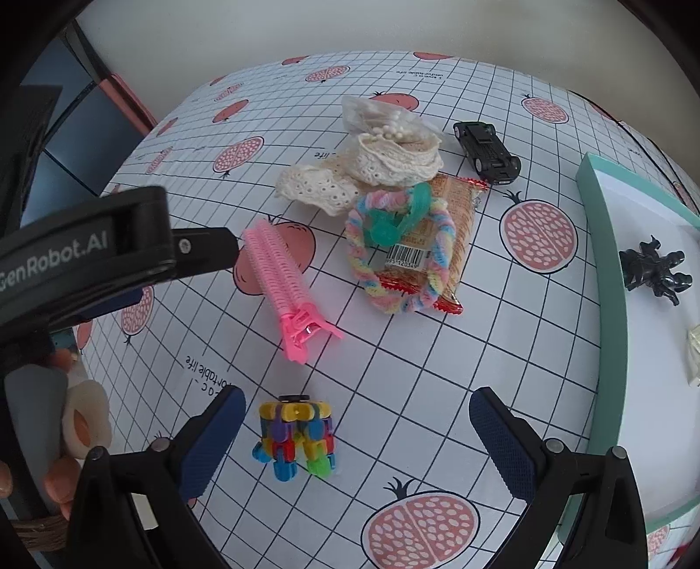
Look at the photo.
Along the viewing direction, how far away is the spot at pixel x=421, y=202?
0.135m
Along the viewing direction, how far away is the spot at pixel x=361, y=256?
0.153m
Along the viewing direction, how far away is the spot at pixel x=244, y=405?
0.098m
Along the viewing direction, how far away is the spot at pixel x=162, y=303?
0.216m
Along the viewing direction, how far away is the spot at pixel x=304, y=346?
0.160m
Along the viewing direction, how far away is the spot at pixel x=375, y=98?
0.269m
